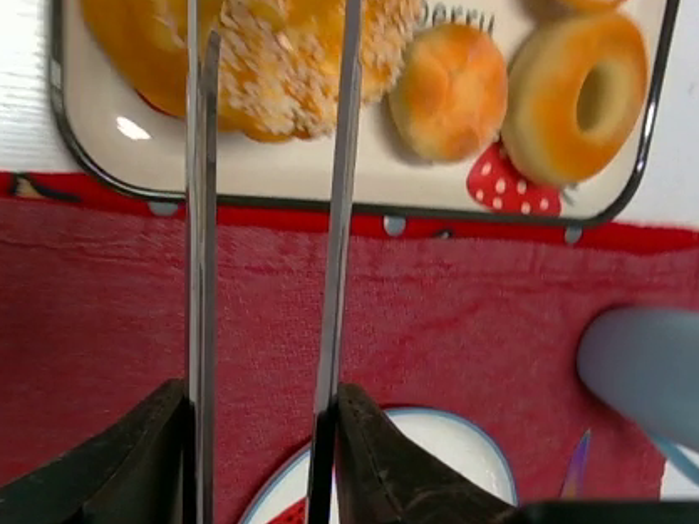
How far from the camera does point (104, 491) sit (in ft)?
0.261

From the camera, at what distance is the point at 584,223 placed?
0.426 metres

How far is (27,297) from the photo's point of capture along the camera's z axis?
27.2cm

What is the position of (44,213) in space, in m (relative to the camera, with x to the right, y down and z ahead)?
(-0.128, -0.021, 0.268)

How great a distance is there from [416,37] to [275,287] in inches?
5.47

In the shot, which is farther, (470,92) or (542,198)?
(542,198)

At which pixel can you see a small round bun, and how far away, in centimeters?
(448,91), 33.1 centimeters

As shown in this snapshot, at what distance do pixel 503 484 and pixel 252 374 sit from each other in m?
0.196

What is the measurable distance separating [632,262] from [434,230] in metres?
0.157

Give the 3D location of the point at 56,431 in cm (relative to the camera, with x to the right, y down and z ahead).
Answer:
(-13.6, 7.8, 28.8)

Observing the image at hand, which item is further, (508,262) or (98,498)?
(508,262)

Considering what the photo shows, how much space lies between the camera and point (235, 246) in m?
0.310

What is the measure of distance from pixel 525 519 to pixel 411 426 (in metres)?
0.353

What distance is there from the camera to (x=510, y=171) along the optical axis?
0.403 meters

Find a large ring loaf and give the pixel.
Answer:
[267,15]

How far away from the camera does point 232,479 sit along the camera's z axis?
336 millimetres

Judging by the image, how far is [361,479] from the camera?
89 mm

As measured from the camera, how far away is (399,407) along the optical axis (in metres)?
0.377

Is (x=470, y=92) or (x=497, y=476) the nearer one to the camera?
(x=470, y=92)
